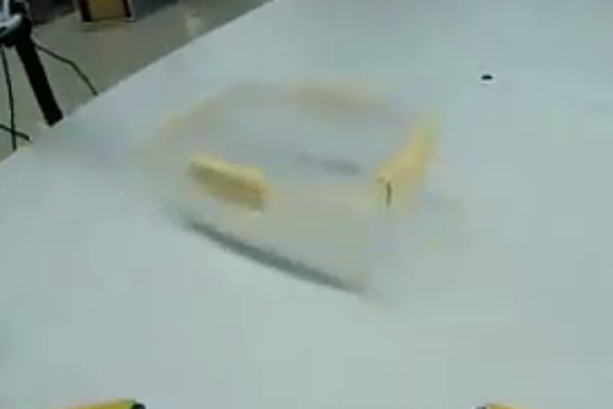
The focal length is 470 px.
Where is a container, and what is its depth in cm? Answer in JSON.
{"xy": [236, 178], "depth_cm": 27.3}
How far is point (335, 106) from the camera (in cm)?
33.7
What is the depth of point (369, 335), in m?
0.246
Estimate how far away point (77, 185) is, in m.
0.438
